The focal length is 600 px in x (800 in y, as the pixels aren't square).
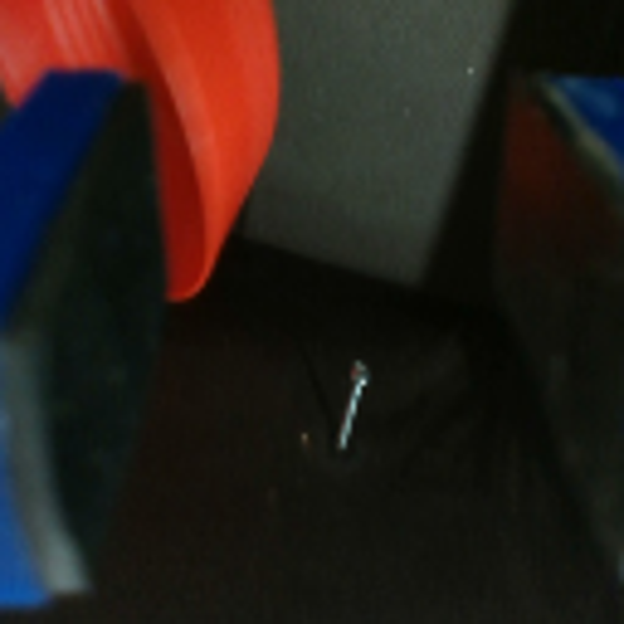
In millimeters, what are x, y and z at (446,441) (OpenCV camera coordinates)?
(53, 39, 241)

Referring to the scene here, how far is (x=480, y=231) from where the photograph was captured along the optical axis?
30.8 centimetres

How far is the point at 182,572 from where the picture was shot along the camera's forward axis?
0.532 feet

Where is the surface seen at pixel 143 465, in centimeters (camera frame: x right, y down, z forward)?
(-5.0, 3.5, 18.0)

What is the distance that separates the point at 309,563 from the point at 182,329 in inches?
3.29

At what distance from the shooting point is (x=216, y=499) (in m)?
0.181

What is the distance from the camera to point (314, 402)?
22.6 centimetres

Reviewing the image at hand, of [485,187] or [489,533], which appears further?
[485,187]

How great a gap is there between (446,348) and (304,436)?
101mm

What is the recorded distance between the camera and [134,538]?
0.164 metres

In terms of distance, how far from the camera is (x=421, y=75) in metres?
0.279

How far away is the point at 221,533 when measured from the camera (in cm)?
17.4

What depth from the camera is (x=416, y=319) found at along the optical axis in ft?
0.964

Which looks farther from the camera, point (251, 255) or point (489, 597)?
point (251, 255)

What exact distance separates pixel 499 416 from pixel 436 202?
3.39 inches

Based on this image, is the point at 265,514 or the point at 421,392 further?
the point at 421,392

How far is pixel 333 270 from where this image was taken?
0.298 metres

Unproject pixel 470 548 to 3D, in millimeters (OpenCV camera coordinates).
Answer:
(54, 61, 207)

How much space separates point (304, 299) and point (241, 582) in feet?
0.395

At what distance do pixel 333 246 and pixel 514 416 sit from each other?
4.05 inches

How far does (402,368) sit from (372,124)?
0.287ft
